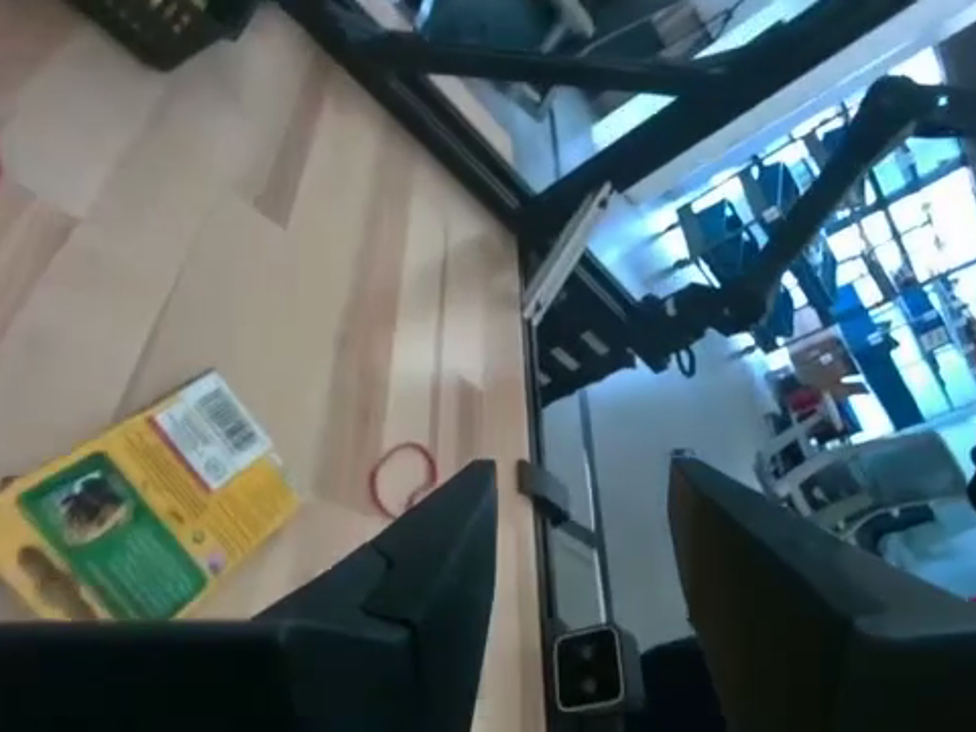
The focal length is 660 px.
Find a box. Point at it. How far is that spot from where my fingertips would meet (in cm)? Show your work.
Where the fingertips would meet: pixel (591, 487), depth ≈ 11.0 cm
Box: pixel (112, 535), depth ≈ 22.4 cm
Ahead = object depth - fingertip depth = 22.4 - 11.0 = 11.4 cm
Right of the fingertips ≈ -15.4 cm
Down from the fingertips ≈ 3.7 cm
Total distance = √(ahead² + right² + down²) = √(11.4² + (-15.4)² + 3.7²) = 19.5 cm
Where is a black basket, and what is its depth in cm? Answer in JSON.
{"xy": [163, 29], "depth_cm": 33.3}
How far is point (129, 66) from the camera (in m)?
0.340
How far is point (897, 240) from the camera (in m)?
4.578
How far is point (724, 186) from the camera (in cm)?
451.2
